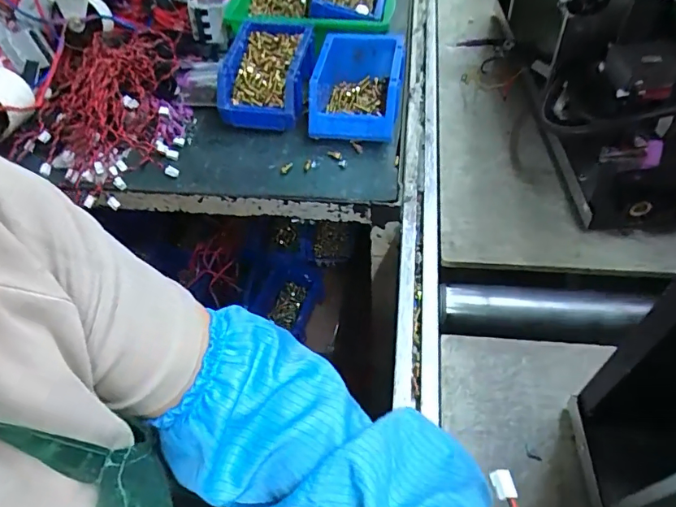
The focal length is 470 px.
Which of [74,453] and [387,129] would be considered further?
[387,129]

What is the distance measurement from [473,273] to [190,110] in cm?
44.3

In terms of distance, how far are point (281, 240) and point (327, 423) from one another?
0.732 meters

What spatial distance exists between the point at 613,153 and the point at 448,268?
0.261m

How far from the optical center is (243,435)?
0.965 feet

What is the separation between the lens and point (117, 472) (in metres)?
0.216

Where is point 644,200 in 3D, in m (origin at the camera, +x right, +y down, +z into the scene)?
(0.309, -0.054, 0.470)

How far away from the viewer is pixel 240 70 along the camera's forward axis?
0.619 m

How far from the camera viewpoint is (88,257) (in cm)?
22.4

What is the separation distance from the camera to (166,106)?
64.3cm

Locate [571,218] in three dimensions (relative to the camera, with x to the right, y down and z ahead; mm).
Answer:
(270, -40, 540)

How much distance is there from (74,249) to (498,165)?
514 mm

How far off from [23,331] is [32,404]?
29 mm

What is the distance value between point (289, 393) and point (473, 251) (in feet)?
0.981

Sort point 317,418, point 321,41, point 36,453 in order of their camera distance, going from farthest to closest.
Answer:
point 321,41, point 317,418, point 36,453

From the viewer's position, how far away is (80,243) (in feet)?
0.721

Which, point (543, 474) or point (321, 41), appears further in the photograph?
point (321, 41)

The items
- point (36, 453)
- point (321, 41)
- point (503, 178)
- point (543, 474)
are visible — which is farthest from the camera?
point (321, 41)

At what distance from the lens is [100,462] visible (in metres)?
0.205

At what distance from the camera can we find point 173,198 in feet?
1.894

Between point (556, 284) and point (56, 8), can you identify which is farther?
point (56, 8)

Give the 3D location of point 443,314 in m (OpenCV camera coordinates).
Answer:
(0.115, 0.066, 0.510)

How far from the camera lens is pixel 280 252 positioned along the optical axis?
97.7 centimetres
